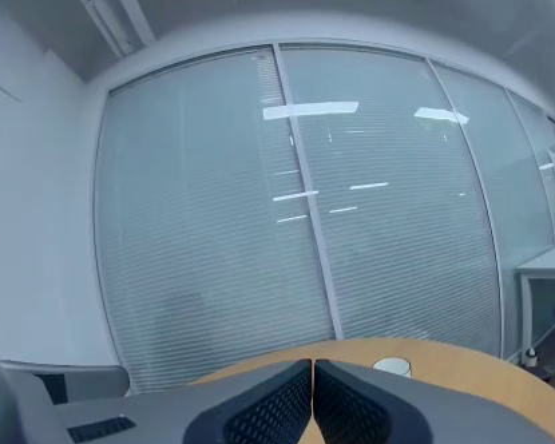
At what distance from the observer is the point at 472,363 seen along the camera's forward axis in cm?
25.4

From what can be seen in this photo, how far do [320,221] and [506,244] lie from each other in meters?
1.222

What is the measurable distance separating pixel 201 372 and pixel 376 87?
1.694m

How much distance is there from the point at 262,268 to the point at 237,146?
554mm

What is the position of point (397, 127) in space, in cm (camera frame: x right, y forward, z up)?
(60.7, 92.8, 52.8)

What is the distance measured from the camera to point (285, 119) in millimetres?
946

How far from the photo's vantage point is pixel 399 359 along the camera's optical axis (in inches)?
11.37

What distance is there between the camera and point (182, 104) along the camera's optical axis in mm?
988

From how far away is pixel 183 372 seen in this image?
2.384 feet

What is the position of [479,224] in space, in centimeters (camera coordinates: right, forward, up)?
(112.1, 80.2, 4.4)

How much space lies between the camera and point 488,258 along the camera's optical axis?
2.479ft

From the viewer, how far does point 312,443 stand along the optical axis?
0.220 m

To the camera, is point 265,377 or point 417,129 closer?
point 265,377

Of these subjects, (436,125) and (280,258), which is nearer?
(280,258)

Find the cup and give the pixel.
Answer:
[391, 367]

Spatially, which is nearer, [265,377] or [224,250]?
[265,377]

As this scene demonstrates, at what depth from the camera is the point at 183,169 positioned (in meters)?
0.913

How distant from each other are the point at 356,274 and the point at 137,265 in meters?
0.970
